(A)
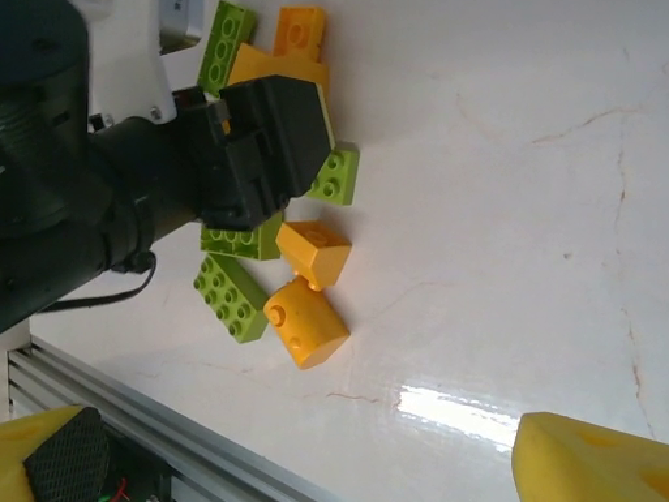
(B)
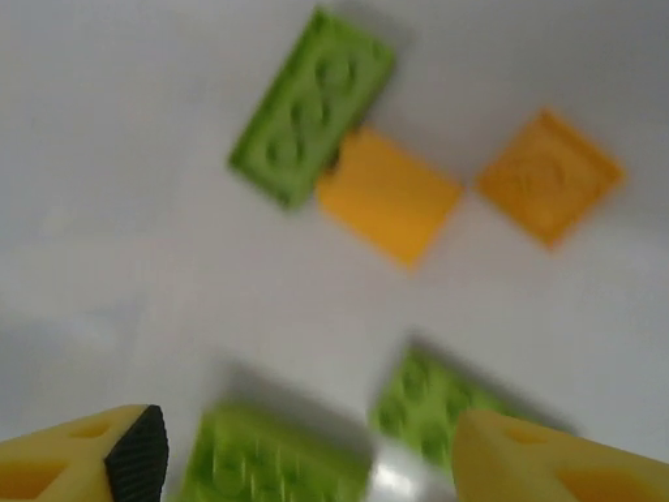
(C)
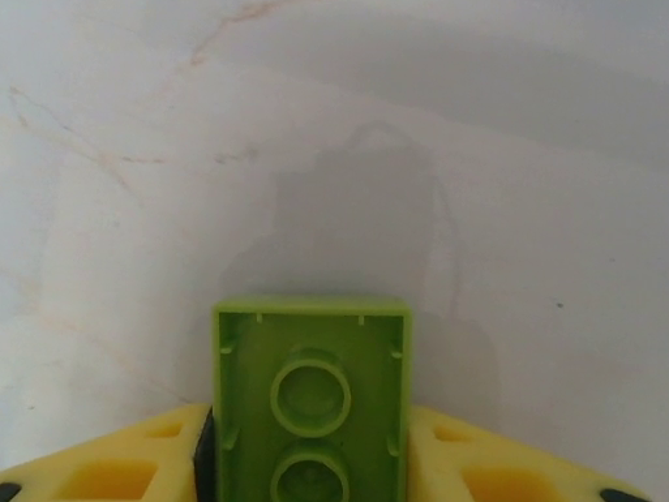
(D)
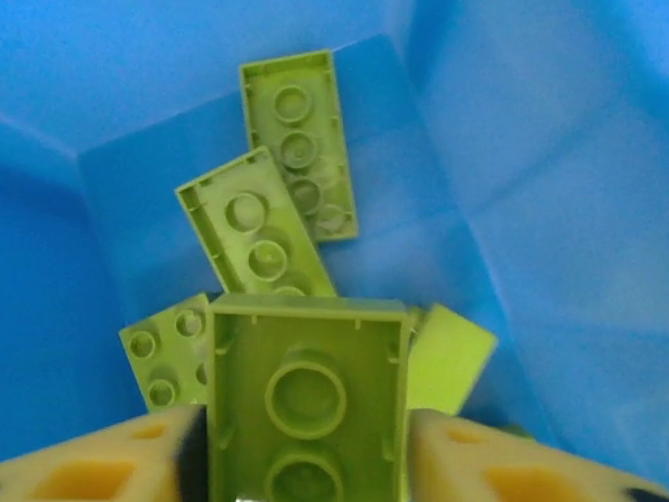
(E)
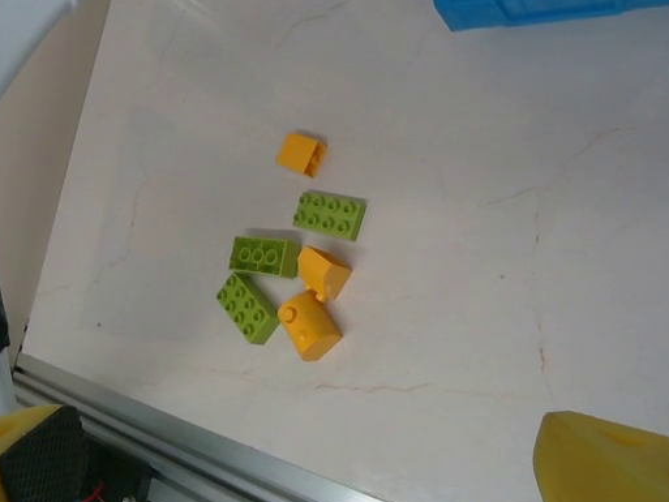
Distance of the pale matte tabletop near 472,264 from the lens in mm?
The pale matte tabletop near 472,264 sits about 364 mm away.
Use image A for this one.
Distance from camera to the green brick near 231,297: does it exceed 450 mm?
no
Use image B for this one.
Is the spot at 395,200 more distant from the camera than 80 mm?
yes
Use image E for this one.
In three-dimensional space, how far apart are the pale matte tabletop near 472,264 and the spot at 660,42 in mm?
roughly 178 mm
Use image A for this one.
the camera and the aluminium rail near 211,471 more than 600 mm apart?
no
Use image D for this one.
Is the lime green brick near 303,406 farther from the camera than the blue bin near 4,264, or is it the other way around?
The blue bin is farther.
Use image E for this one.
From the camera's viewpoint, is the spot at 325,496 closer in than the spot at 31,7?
no
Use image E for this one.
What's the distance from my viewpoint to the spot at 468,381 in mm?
It's roughly 348 mm from the lens.
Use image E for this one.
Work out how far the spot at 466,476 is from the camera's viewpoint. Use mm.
Roughly 336 mm from the viewpoint.
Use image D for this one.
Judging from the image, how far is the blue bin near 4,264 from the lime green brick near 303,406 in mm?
Just about 94 mm.
